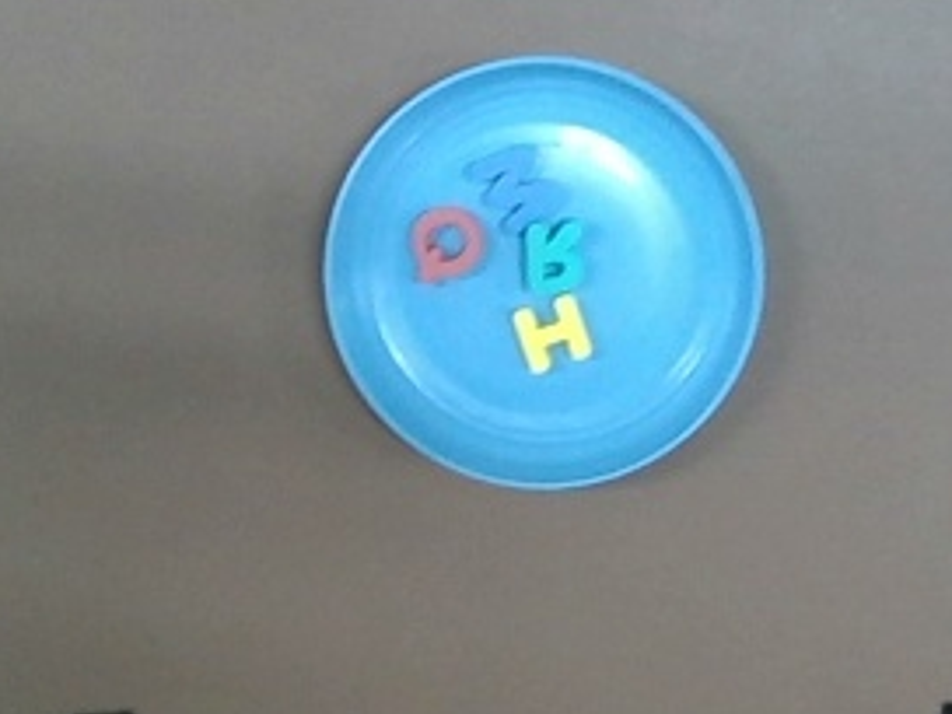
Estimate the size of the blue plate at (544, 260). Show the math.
Physical span ≈ 19.7 cm
Edges: (327, 273), (761, 273)
Span in pixels = 761 − 327 = 434 px
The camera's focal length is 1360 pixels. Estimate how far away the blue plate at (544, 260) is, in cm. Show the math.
Depth = focal length × physical span / span in pixels = 1360 × 19.7 / 434 = 61.7 cm
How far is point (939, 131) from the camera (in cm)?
63.1
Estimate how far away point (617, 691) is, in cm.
66.0
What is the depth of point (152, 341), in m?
0.637
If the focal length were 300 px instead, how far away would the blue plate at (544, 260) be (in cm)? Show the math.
Depth = focal length × physical span / span in pixels = 300 × 19.7 / 434 = 13.6 cm
